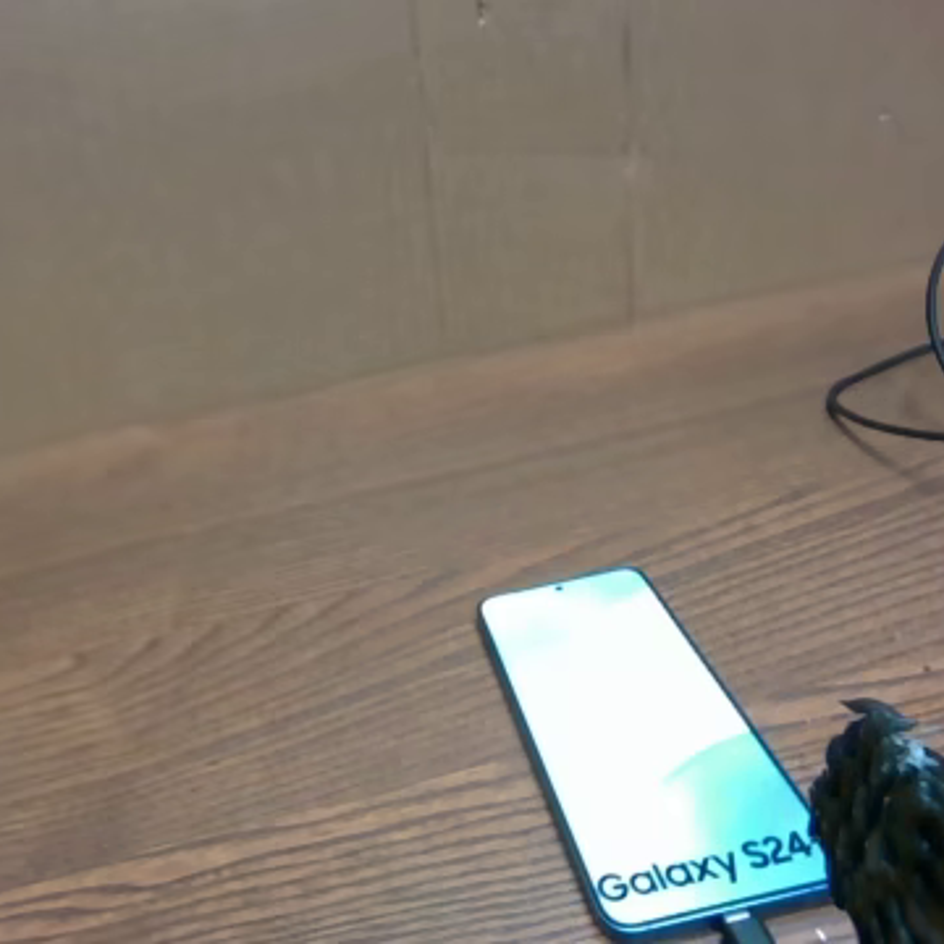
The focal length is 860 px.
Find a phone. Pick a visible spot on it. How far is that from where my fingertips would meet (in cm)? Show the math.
Where the fingertips would meet: pixel (351, 775), depth ≈ 9.5 cm
Phone: pixel (677, 801), depth ≈ 27.2 cm
Ahead = object depth - fingertip depth = 27.2 - 9.5 = 17.7 cm
Right of the fingertips ≈ 10.3 cm
Down from the fingertips ≈ 7.1 cm
Total distance = √(ahead² + right² + down²) = √(17.7² + 10.3² + 7.1²) = 21.7 cm
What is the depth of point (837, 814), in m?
0.09
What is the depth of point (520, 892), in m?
0.26
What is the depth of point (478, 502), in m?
0.46
